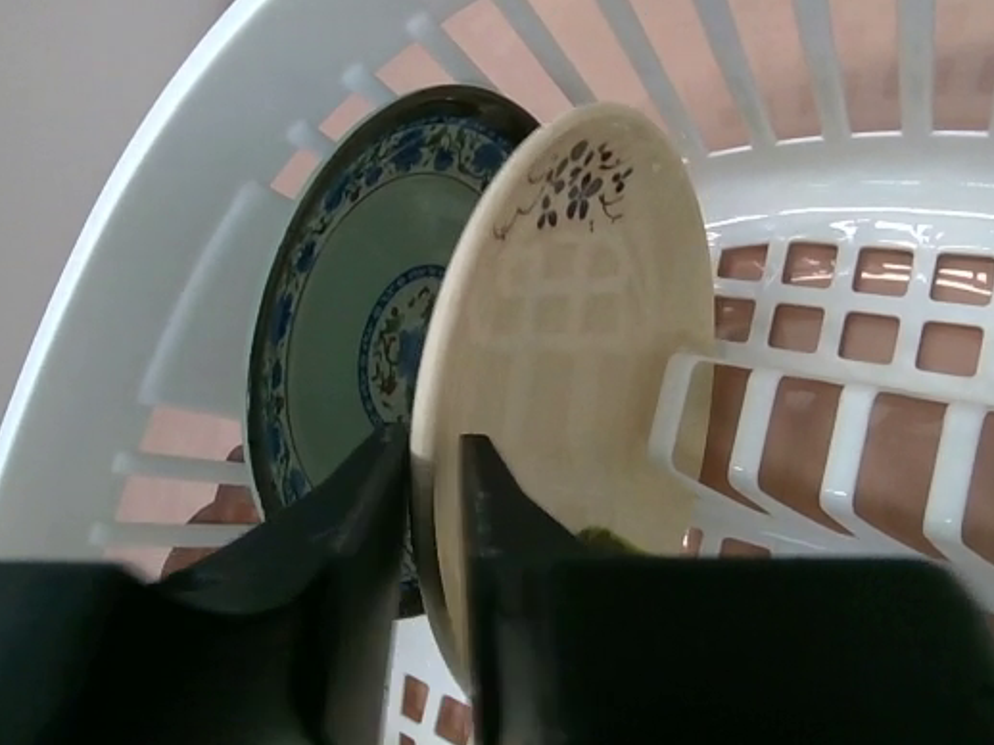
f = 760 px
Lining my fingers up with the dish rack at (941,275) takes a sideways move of 6 inches right.
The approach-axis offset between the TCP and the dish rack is 3 inches.
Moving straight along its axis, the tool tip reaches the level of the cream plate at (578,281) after 2 inches.
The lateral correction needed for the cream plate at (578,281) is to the right.
